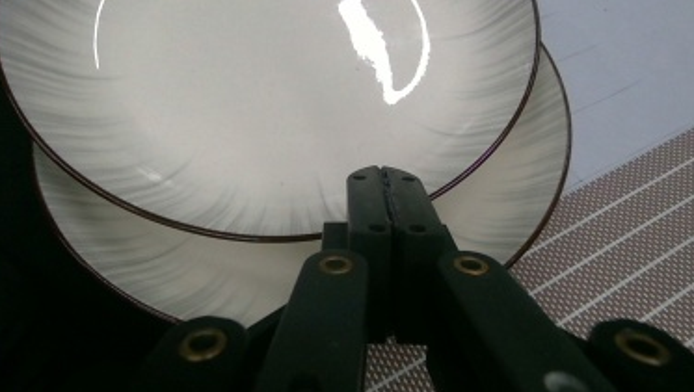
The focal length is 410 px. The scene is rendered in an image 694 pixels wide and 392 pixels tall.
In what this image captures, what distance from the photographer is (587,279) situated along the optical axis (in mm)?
148

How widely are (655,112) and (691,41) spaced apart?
0.06 m

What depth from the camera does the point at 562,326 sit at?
0.459 ft

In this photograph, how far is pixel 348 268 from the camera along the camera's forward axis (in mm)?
72

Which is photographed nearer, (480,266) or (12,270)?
(480,266)

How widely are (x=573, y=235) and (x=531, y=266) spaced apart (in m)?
0.02

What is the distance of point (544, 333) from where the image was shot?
5.5 centimetres

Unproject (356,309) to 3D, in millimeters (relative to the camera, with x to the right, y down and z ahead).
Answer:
(1, 17, 61)

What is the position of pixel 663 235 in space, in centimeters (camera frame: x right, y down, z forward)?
(12.4, 1.5, 15.8)

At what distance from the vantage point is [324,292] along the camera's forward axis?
6.5cm

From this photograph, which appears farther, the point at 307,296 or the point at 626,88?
the point at 626,88

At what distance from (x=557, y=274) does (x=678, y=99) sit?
12.2 centimetres

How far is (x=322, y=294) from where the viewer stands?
0.06 metres

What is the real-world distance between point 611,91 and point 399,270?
180 millimetres

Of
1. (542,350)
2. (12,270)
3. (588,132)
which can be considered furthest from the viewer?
(12,270)

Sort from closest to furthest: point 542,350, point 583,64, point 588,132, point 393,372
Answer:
point 542,350
point 393,372
point 588,132
point 583,64

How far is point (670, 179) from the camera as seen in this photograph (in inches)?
6.74

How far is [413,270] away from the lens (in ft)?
0.26

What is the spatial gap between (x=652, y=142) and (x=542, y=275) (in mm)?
91

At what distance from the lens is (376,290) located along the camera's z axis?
8.0 cm

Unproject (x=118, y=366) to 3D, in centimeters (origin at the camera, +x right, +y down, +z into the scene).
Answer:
(-14.3, 10.7, 25.3)

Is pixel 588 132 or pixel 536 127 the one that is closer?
pixel 536 127

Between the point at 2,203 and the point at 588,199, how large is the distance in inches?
12.73
